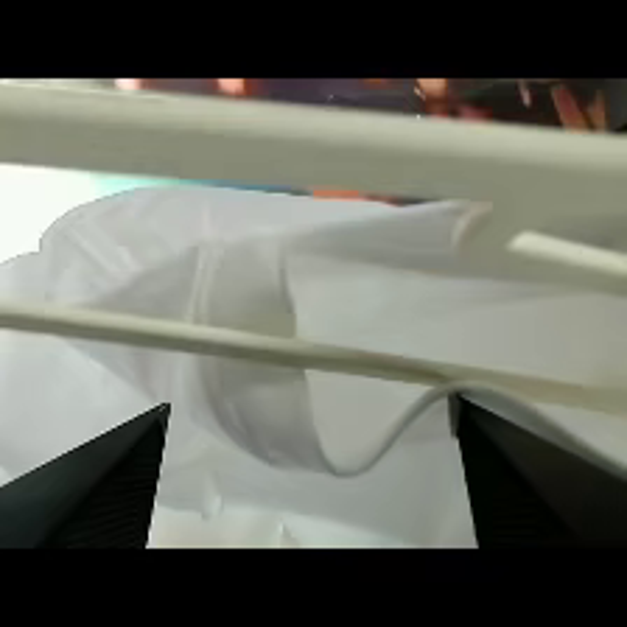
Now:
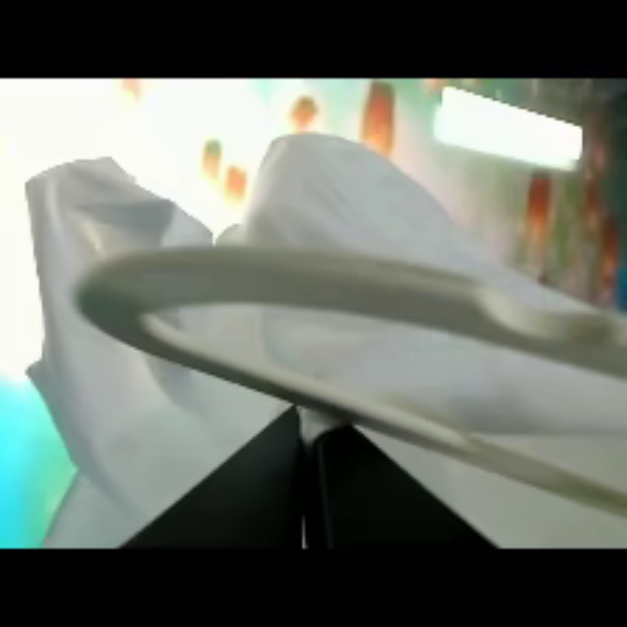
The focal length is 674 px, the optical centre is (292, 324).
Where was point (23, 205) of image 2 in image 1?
out of view
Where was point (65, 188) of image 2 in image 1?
out of view
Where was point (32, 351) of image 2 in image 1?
out of view
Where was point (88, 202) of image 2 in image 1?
out of view
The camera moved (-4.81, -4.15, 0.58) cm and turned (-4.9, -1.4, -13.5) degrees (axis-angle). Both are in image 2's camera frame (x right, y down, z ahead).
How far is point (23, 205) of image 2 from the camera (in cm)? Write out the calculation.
In image 1: out of view, so can't triangulate
Depth ≈ 26.7 cm
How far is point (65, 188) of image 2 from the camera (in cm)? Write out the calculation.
In image 1: out of view, so can't triangulate
Depth ≈ 25.9 cm
